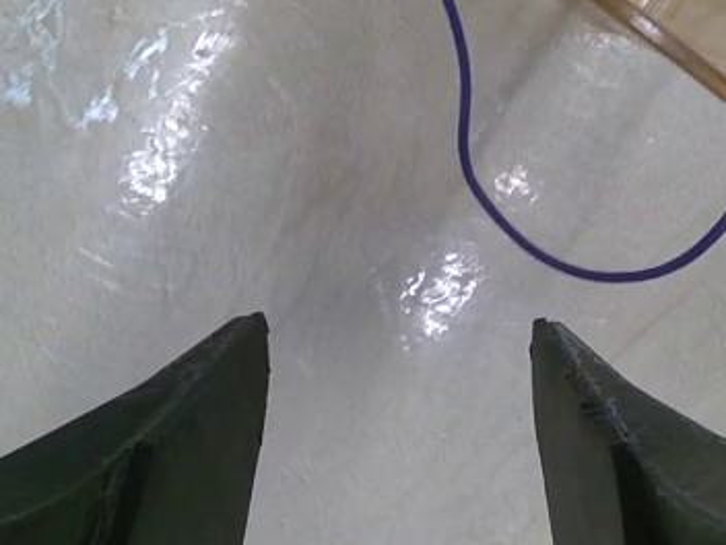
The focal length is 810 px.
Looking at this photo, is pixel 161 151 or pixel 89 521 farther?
pixel 161 151

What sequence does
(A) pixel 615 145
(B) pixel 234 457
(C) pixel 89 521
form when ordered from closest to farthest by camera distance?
(C) pixel 89 521 → (B) pixel 234 457 → (A) pixel 615 145

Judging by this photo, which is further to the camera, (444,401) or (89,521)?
(444,401)

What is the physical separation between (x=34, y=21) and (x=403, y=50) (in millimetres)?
80

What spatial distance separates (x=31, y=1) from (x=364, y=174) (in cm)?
8.1

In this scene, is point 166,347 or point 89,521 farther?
point 166,347

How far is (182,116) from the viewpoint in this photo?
0.184 meters

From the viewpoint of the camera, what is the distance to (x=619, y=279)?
0.649 feet

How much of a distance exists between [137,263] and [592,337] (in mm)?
114

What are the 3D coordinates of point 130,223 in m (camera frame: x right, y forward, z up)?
(-0.054, 0.194, 0.012)

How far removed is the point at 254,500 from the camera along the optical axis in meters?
0.223

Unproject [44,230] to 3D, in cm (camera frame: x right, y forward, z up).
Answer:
(-7.4, 19.4, 1.0)

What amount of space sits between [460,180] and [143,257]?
0.078m

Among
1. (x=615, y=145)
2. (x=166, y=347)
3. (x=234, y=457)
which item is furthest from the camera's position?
(x=166, y=347)

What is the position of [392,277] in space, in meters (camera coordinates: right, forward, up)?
(0.008, 0.198, -0.001)

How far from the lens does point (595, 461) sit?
0.309 ft

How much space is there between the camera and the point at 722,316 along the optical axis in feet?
0.662

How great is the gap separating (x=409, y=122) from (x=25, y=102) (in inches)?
3.36

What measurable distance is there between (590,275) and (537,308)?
0.016 m

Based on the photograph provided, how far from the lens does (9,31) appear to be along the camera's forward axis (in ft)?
0.582

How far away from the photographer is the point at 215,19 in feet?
0.576

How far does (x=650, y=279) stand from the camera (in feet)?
0.650

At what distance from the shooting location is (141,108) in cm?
18.3
